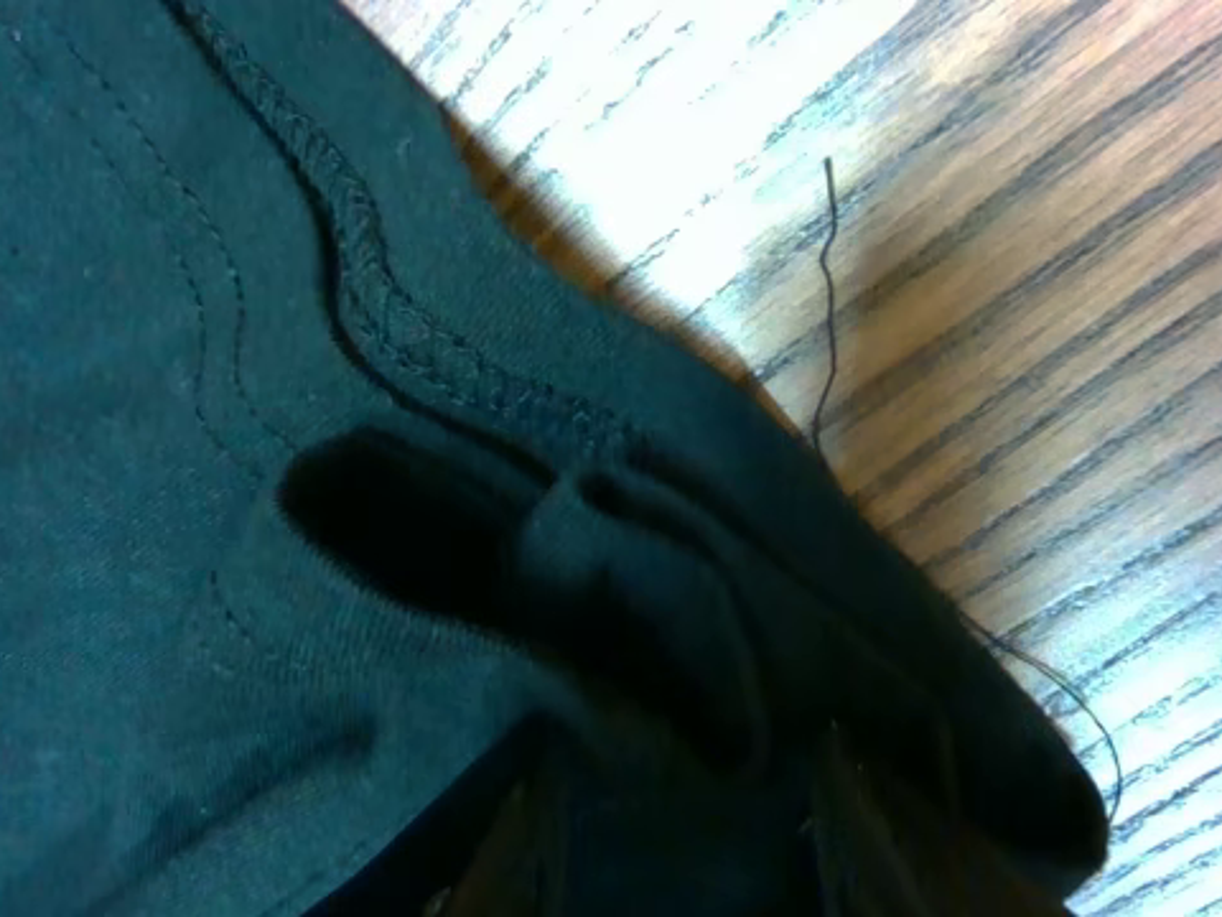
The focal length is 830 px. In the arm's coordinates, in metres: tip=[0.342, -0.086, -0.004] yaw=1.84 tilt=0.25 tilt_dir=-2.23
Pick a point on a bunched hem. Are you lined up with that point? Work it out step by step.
Bunched hem: at (670, 574)
Where the gripper would land: (685, 758)
Gap right in the image ≈ -0.002 m
Gap up in the image ≈ 0.021 m
Image right, in the arm's axes = (cos(yaw), sin(yaw)) = (cos(1.84), sin(1.84)) = (-0.266, 0.964)
Image up, in the arm's axes = (-sin(yaw), cos(yaw)) = (-0.964, -0.266)
Move = gap right × image right + gap up × image up = -0.002 × (-0.266, 0.964) + 0.021 × (-0.964, -0.266) = (-0.020, -0.008) m
Target = tip + move = (0.342, -0.086) + (-0.020, -0.008) = (0.322, -0.094) m
Length of the move = √((-0.020)² + (-0.008)²) = 0.022 m
Lined up (within 0.02 m)? 0.022 ≥ 0.02, so no
